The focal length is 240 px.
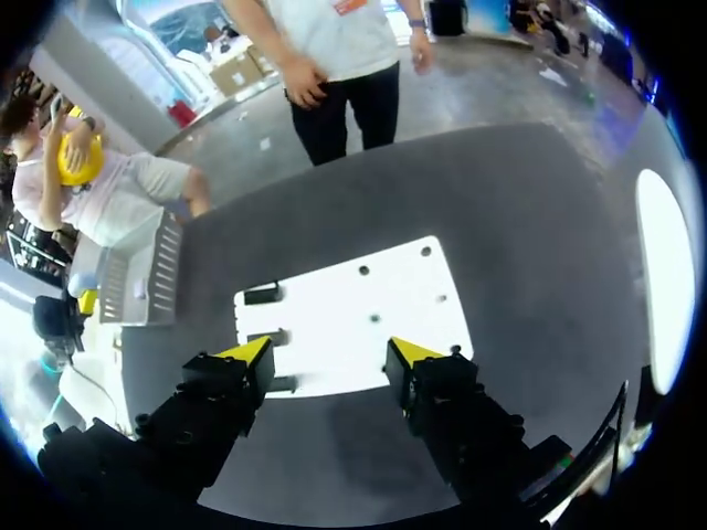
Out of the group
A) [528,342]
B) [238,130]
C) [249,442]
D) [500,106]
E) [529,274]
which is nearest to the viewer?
[528,342]

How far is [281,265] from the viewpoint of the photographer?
328 mm

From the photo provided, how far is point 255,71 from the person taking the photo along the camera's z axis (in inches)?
77.40

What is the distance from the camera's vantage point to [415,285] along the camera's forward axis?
0.26m

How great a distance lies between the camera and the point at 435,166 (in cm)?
31.2

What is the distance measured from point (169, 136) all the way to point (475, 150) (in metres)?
3.53

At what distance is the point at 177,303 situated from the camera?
1.210ft

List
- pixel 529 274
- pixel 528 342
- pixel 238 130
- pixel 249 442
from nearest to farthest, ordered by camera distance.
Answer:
pixel 528 342, pixel 529 274, pixel 249 442, pixel 238 130

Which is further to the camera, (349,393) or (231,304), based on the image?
(231,304)

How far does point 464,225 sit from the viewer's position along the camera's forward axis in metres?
0.27

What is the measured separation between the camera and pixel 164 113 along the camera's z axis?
6.345 feet

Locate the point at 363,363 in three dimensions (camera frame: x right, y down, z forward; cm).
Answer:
(2.8, 12.2, 24.8)

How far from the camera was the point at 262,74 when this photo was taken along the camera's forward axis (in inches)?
80.40

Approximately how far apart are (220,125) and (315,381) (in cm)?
280.5

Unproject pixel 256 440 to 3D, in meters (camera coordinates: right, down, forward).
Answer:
(-0.120, 0.264, 0.245)

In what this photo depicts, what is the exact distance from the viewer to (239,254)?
359 mm

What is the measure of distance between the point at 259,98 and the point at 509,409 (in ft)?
9.59

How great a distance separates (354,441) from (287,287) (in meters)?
0.22

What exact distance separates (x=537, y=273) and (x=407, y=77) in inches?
77.44

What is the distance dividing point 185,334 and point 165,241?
187mm

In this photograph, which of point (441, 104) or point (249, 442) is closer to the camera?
point (249, 442)

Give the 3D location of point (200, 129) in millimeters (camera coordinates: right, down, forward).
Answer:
(-1787, -1643, 2283)

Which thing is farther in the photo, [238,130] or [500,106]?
[238,130]
